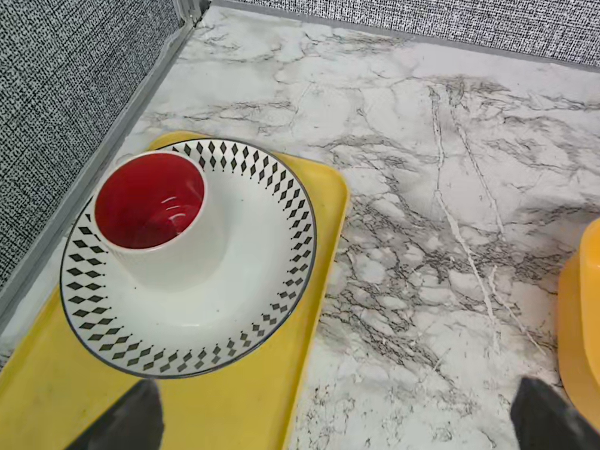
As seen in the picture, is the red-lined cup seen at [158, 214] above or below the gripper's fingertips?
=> Above.
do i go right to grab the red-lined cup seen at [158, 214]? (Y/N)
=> N.
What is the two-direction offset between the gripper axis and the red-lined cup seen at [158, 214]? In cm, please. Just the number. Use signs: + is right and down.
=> -15, 10
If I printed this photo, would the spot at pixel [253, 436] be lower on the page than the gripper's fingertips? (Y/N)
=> Y.
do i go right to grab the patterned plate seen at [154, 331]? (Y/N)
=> N.
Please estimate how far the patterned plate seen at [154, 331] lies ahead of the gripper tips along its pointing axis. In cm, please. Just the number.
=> 16
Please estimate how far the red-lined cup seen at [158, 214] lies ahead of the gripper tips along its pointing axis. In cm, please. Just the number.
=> 22
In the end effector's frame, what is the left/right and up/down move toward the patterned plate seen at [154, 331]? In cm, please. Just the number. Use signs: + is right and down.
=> -14, 16
